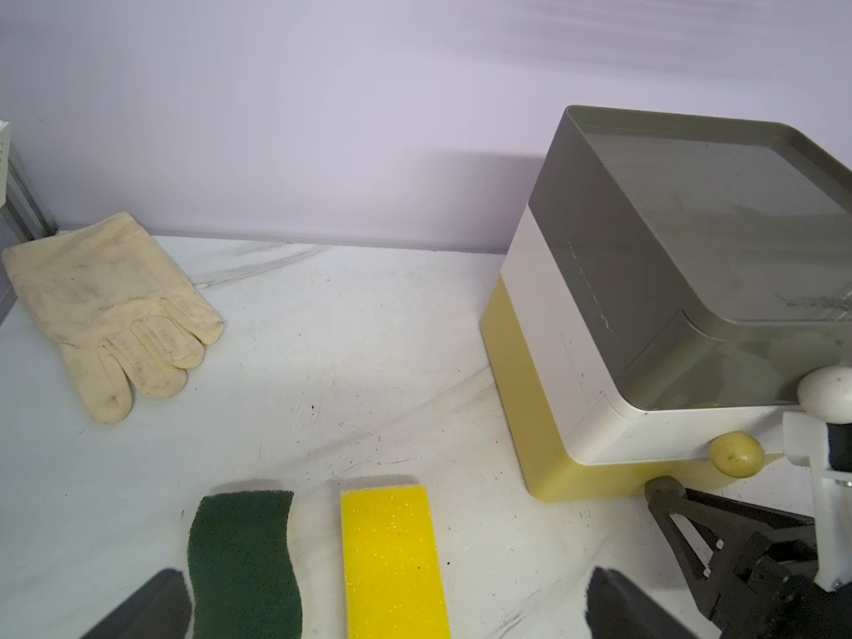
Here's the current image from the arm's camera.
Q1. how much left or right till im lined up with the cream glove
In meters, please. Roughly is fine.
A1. Left by 0.29 metres

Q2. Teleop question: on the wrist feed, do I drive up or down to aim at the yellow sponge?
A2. Down

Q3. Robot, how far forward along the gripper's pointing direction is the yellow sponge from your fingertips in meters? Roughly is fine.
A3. 0.12 metres

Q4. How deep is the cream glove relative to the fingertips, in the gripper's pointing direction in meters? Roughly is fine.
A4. 0.34 metres

